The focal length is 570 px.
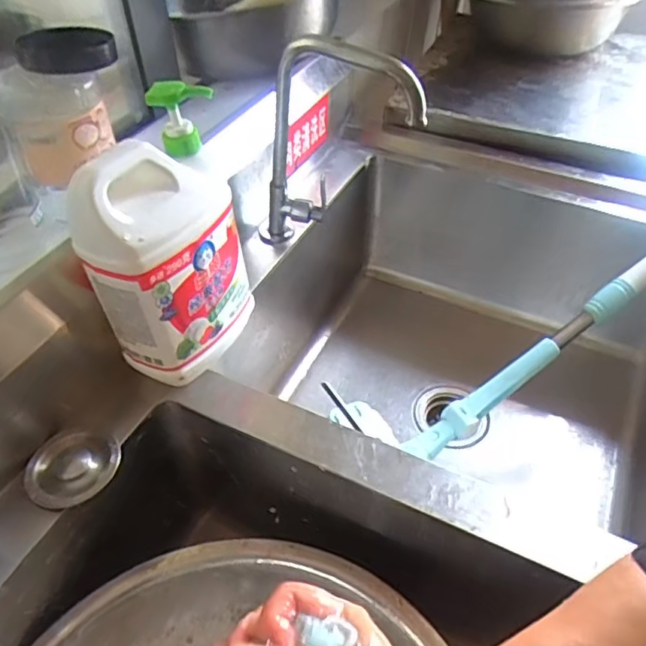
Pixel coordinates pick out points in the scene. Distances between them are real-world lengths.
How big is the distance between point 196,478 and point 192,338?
0.696ft

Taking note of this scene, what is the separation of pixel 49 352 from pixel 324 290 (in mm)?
627

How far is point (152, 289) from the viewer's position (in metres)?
0.486

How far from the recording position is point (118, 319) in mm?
529

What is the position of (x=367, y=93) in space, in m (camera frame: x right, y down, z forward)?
(0.070, -0.359, 0.888)

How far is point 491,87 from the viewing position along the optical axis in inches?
38.46

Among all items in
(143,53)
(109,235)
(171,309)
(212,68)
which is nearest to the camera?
(109,235)

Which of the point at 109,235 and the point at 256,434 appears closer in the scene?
the point at 109,235

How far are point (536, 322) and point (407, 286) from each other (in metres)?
0.236

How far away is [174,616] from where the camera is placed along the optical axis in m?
0.615

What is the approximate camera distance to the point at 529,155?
0.874 metres

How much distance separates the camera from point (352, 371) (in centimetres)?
93.6

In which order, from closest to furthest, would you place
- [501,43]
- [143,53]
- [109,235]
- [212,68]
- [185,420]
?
[109,235] → [185,420] → [143,53] → [212,68] → [501,43]

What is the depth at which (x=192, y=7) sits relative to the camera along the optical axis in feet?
2.851

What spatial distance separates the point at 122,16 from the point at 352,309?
66.6 centimetres

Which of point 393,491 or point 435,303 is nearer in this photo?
point 393,491

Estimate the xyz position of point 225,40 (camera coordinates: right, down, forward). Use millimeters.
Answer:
(-123, -359, 723)

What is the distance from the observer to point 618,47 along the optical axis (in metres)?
1.036

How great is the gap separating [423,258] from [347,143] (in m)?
0.240

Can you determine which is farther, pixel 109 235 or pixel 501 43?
pixel 501 43

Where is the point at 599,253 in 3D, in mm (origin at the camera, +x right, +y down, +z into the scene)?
(423, -107, 865)

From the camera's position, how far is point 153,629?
1.985ft

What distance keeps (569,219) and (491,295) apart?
21.0 cm
